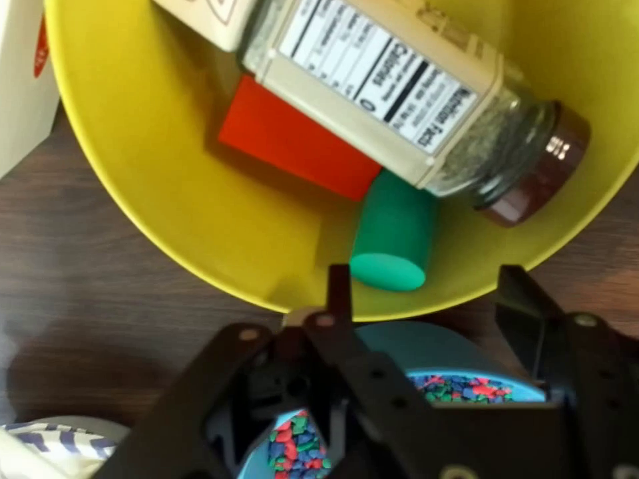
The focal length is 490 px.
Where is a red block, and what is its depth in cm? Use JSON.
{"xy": [267, 128], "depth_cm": 17.6}
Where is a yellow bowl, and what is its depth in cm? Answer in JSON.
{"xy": [255, 230], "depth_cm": 18.7}
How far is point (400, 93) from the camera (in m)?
0.15
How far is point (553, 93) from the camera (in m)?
0.18
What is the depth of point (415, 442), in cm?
7.5
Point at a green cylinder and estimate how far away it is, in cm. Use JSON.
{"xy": [391, 253], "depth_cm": 17.0}
